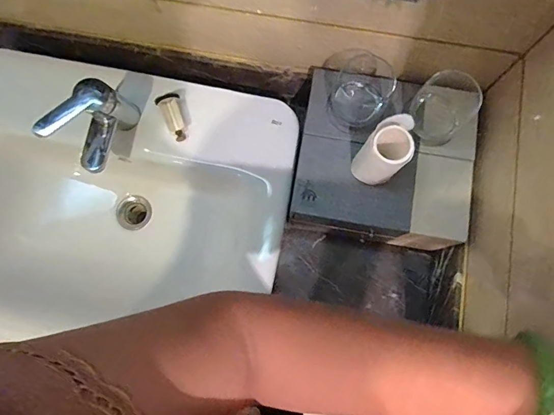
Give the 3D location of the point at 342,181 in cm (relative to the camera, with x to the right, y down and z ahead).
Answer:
(9.5, -3.8, 58.0)

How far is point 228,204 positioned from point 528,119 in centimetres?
42.8

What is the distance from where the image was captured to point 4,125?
0.648 metres

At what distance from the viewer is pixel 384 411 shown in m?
0.283

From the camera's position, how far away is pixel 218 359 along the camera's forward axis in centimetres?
27.9

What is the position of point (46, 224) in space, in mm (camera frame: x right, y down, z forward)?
(-379, 28, 660)

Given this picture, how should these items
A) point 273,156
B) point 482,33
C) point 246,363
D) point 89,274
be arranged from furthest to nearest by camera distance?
point 89,274
point 273,156
point 482,33
point 246,363

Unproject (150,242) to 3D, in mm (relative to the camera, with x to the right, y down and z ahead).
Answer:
(-231, 65, 732)

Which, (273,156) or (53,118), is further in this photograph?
(273,156)

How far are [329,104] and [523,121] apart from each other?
24.9 cm

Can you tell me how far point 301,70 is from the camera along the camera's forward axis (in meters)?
0.638

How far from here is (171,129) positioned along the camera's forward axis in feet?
1.990

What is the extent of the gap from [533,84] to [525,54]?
0.047m

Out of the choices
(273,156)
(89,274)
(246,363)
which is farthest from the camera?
(89,274)

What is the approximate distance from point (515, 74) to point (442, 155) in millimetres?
136

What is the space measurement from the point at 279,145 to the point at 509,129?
0.320m

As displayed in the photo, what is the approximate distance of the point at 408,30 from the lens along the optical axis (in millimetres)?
508

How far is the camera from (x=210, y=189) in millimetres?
661

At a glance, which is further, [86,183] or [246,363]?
[86,183]

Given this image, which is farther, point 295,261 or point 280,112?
point 295,261

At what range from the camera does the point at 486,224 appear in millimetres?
551

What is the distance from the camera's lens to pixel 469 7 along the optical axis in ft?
1.461

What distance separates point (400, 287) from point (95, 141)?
0.523 metres
